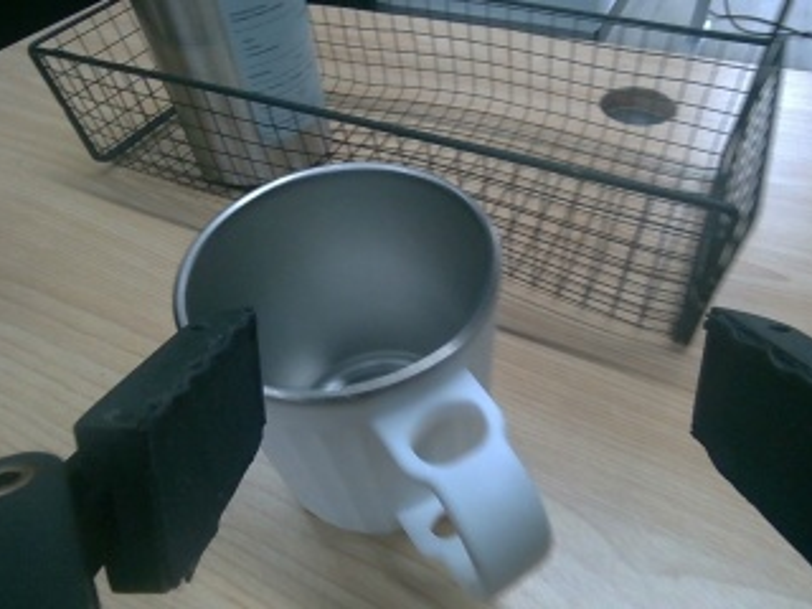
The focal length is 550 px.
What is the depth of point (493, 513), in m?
0.117
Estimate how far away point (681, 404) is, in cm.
22.4
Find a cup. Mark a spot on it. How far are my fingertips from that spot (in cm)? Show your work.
Where the fingertips would meet: at (473, 346), depth: about 11.2 cm
Cup: at (353, 249), depth: about 19.5 cm
Ahead = object depth - fingertip depth = 19.5 - 11.2 = 8.3 cm
Right of the fingertips: about -3.6 cm
Down from the fingertips: about -2.8 cm
Total distance = sqrt(ahead^2 + right^2 + down^2) = sqrt(8.3^2 + (-3.6)^2 + (-2.8)^2) = 9.5 cm
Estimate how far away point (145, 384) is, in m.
0.068
